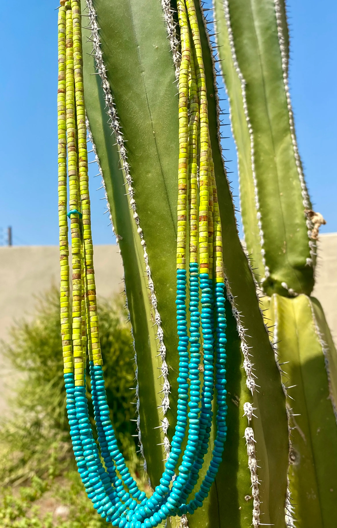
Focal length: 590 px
The z-distance from the camera to the green heishi bead strand at <63, 205> is 34.0 centimeters.
The depth at pixel <102, 151> is 38.6 centimeters.
Pixel <159, 244> sits 36.0 centimeters from the camera.
The distance from the camera to pixel <148, 380> is 37.8 centimeters.
From the viewpoint of this photo, pixel <137, 86> is 36.1 centimeters away.
The vector from pixel <102, 151> to the green heishi bead strand at <63, 205> has a length of 6.3 centimeters.
